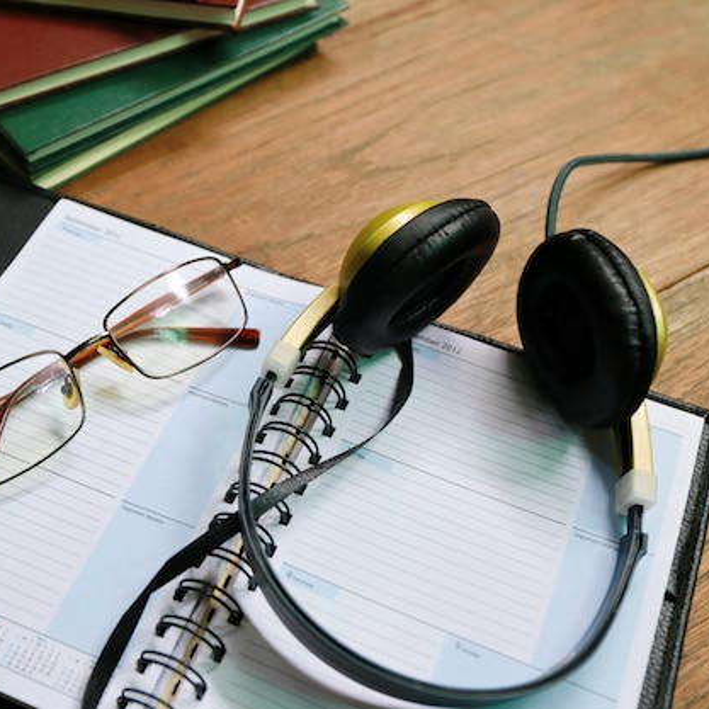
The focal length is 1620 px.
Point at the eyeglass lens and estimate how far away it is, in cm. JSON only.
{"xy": [7, 419], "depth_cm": 57.3}
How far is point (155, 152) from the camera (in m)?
0.66
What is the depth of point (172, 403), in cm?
57.8
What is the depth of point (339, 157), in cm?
65.8
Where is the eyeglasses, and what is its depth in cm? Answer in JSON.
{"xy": [53, 390], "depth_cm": 57.9}
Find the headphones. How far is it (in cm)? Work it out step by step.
Position in the image: (561, 352)
Edge pixels: (368, 686), (551, 237)
Apparent size = √((551 - 368)² + (686 - 237)²) = 485 px
Physical size ≈ 16.3 cm
Depth = focal length · physical size / apparent size = 1620 · 16.3 / 485 = 54.4 cm
